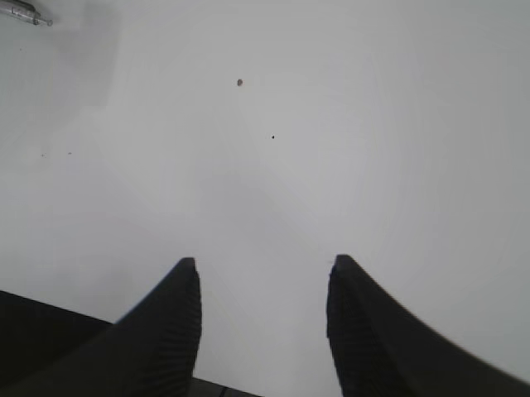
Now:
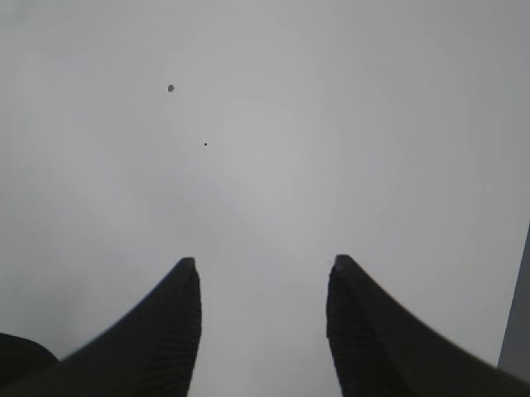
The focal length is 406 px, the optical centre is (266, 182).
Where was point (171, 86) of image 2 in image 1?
[239, 80]
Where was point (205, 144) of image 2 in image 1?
[273, 137]
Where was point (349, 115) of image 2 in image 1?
[421, 104]
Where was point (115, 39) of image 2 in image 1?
[187, 36]
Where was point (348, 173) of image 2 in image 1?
[420, 165]
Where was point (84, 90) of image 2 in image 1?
[159, 87]
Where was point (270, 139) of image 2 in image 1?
[338, 131]
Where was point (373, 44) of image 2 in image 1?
[449, 28]
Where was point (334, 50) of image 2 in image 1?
[406, 37]
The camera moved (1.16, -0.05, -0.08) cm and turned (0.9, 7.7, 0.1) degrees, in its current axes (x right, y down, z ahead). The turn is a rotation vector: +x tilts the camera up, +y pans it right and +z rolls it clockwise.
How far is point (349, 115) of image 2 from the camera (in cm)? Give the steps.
In image 1: (421, 104)
Lens distortion: small
Corrected for the turn = (421, 104) rotated by (-0.9, -7.7, -0.1) degrees = (361, 113)
Shift in x = 361 - 349 = 12 px
Pixels from centre = 361 - 266 = 95 px
Depth = (focal length × move right - pixels from centre × move ahead) / shift = (406 × 1.16 - 95 × (-0.08)) / 12 = (470.96 - (-7.6)) / 12 = 478.56 / 12 = 39.9 cm
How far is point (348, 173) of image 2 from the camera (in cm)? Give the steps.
In image 1: (420, 165)
Lens distortion: small
Corrected for the turn = (420, 165) rotated by (-0.9, -7.7, -0.1) degrees = (360, 172)
Shift in x = 360 - 348 = 12 px
Pixels from centre = 360 - 266 = 94 px
Depth = (focal length × move right - pixels from centre × move ahead) / shift = (406 × 1.16 - 94 × (-0.08)) / 12 = (470.96 - (-7.52)) / 12 = 478.48 / 12 = 39.9 cm
